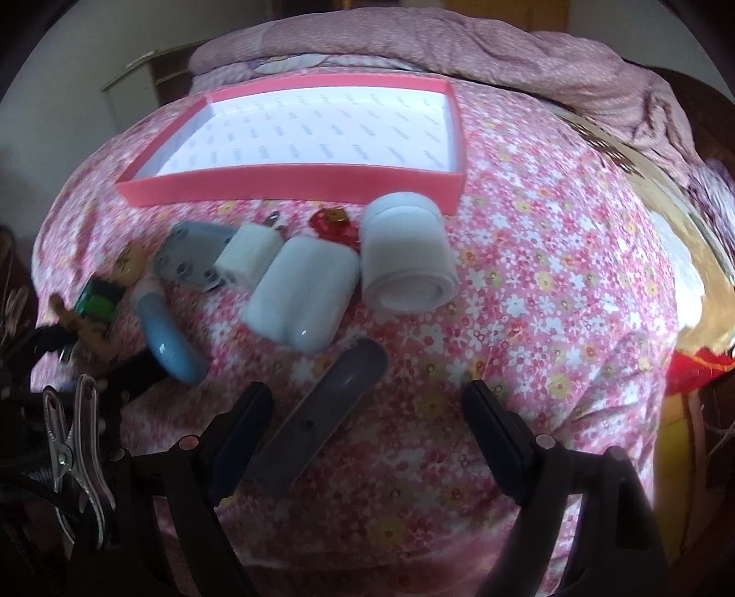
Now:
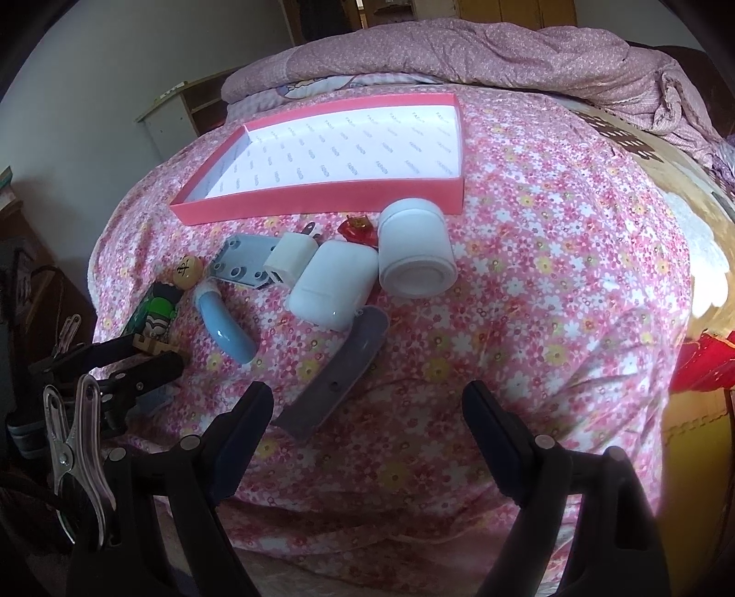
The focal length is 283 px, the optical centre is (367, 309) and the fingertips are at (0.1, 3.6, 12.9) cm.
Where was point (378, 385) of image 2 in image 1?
[360, 422]
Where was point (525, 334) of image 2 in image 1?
[529, 363]
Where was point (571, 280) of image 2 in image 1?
[571, 300]
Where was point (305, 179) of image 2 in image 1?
[270, 159]
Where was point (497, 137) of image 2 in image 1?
[489, 132]
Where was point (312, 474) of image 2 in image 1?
[287, 529]
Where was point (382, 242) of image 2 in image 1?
[368, 244]
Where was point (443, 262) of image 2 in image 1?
[446, 277]
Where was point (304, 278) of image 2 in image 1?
[266, 282]
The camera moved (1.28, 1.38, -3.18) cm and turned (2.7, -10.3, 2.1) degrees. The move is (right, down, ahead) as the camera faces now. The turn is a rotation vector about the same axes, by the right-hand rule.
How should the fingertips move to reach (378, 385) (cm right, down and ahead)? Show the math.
Match in image 1: (360, 422)
Lens distortion: small
Without the rotation = (360, 422) rotated by (-2.7, 10.3, -2.1) degrees = (416, 439)
Parallax in y = 439 - 385 = 54 px
Pixels from centre = 439 - 309 = 130 px
Depth = (focal length * move down - pixels from centre * move ahead) / parallax = (283 * 1.38 - 130 * (-3.18)) / 54 = (390.54 - (-413.4)) / 54 = 803.94 / 54 = 14.9 cm
Right of the camera = (x - centre x) * depth / focal length = (378 - 367) * 14.9 / 283 = 0.6 cm
Down from the camera = (y - centre y) * depth / focal length = (385 - 309) * 14.9 / 283 = 4.0 cm
Offset = (right, down, depth) - fingertips = (0.6, 4.0, 14.9) - (0.1, 3.6, 12.9) = (0.5, 0.4, 2.0) cm
Between the fingers? no
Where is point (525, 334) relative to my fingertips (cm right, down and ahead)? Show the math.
Match in image 1: (529, 363)
Lens distortion: large, but it mostly cancels out here
Without the rotation = (529, 363) rotated by (-2.7, 10.3, -2.1) degrees = (610, 377)
Parallax in x = 610 - 525 = 85 px
Pixels from centre = 610 - 367 = 243 px
Depth = (focal length * move right - pixels from centre * move ahead) / parallax = (283 * 1.28 - 243 * (-3.18)) / 85 = (362.24 - (-772.74)) / 85 = 1134.98 / 85 = 13.4 cm
Right of the camera ≈ 8.4 cm
Down from the camera ≈ 1.3 cm
Offset = (right, down, depth) - fingertips = (8.4, 1.3, 13.4) - (0.1, 3.6, 12.9) = (8.3, -2.3, 0.5) cm
Between the fingers? no
